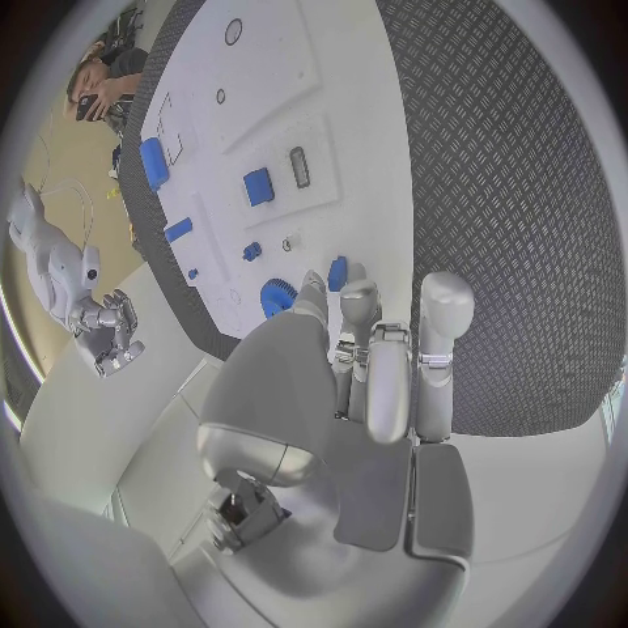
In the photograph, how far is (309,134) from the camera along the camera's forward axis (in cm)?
9.9

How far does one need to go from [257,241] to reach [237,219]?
0.098 feet

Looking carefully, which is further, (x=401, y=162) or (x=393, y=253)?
(x=393, y=253)

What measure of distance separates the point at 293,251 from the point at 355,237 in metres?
0.063

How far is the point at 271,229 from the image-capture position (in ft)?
0.539

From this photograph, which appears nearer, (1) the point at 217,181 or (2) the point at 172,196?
(1) the point at 217,181

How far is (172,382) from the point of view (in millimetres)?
1175

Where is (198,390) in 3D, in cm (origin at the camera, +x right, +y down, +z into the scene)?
(-94.8, 47.6, 119.7)

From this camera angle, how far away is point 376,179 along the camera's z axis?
0.102 meters

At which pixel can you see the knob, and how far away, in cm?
(275,296), 19.7 cm

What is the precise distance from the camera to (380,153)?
91mm

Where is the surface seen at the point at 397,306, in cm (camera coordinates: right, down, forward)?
(7.2, -0.7, 15.0)

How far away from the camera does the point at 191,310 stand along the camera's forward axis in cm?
41.1

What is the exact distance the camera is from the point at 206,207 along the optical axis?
0.183 metres

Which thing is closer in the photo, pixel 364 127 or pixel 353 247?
pixel 364 127

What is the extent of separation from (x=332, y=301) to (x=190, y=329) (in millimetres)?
557

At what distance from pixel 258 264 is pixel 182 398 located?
1505mm

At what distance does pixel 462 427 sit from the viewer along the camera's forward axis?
0.607 feet

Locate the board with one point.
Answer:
(262, 92)
